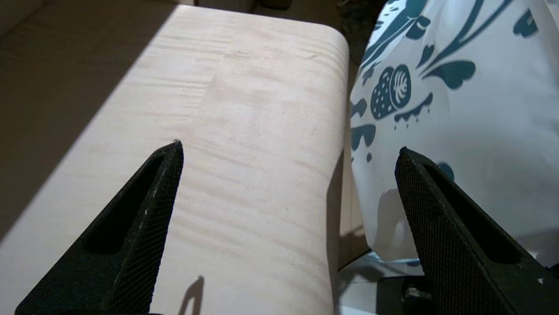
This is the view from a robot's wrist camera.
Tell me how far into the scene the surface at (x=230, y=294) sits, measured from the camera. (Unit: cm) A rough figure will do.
20
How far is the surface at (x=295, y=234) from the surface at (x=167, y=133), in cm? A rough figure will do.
13
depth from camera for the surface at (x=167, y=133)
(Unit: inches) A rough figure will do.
11
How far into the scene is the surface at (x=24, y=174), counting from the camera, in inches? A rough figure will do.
9
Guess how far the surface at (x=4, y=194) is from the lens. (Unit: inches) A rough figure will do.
9
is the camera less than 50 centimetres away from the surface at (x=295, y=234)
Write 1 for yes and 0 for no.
1
